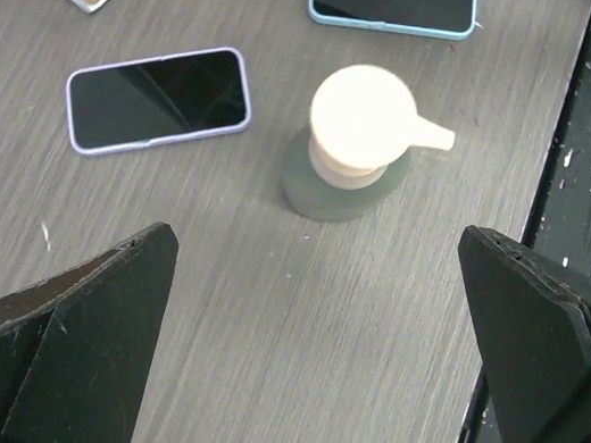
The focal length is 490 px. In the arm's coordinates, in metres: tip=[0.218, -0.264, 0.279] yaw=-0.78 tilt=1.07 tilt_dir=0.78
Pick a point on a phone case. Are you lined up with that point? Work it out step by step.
Phone case: at (325, 19)
Going straight down, the gripper lands at: (319, 257)
Offset right in the image ≈ 0.004 m
Offset up in the image ≈ 0.209 m
Image right, in the arm's axes = (cos(yaw), sin(yaw)) = (cos(-0.78), sin(-0.78)) = (0.711, -0.703)
Image up, in the arm's axes = (-sin(yaw), cos(yaw)) = (0.703, 0.711)
Move = offset right × image right + offset up × image up = 0.004 × (0.711, -0.703) + 0.209 × (0.703, 0.711) = (0.150, 0.146) m
New position = tip + move = (0.218, -0.264) + (0.150, 0.146) = (0.368, -0.118) m
Length of the move = √(0.150² + 0.146²) = 0.209 m
Lined up (within 0.02 m)? 0.209 ≥ 0.02, so no
